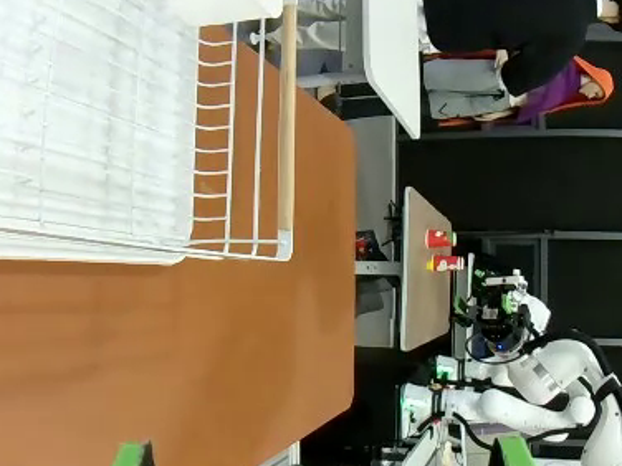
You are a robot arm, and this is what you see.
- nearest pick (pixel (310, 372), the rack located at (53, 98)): rack located at (53, 98)
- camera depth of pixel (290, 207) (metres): 0.582
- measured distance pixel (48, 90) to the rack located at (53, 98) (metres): 0.023
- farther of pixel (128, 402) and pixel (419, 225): pixel (419, 225)
